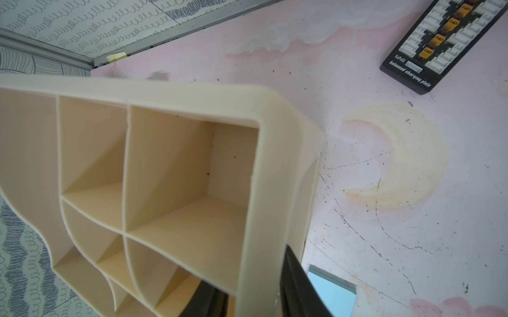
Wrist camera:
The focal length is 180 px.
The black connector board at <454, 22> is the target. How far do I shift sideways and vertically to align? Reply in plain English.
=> 9.6 in to the right and 5.0 in up in the tool frame.
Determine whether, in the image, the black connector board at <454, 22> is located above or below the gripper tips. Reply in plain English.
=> In the image, the black connector board at <454, 22> is above the gripper tips.
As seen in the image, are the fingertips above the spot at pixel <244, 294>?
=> Yes.
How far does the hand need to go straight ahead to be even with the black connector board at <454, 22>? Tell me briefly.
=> That'd be 7.8 in.
